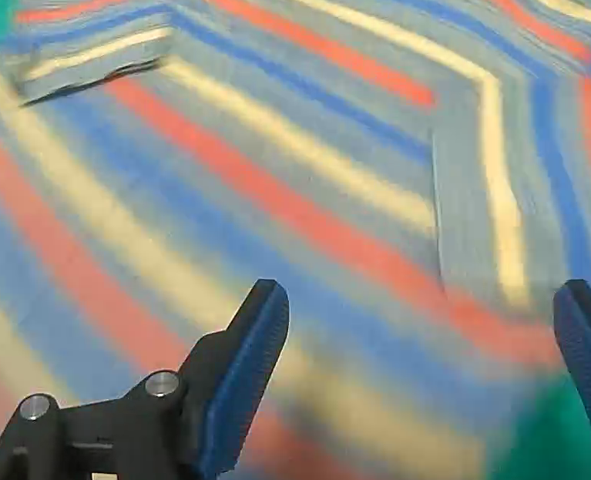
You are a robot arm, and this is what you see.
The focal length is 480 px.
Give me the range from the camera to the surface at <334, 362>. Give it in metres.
0.176 m
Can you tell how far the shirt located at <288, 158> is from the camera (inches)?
8.3 in
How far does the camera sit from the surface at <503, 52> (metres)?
0.215 m
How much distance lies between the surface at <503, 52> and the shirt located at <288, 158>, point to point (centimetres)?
12.5 cm
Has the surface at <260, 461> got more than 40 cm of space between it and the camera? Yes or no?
no
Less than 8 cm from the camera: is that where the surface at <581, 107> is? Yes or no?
no
